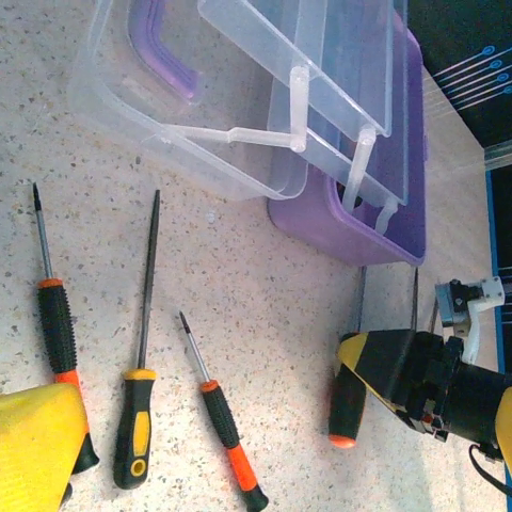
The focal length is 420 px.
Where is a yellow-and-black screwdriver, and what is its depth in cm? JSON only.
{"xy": [132, 445], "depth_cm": 21.8}
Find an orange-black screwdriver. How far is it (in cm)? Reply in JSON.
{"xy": [244, 479], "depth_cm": 27.2}
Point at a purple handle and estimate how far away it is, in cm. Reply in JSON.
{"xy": [145, 24], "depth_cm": 27.3}
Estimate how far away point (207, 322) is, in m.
0.283
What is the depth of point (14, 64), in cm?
21.5
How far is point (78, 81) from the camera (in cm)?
23.8
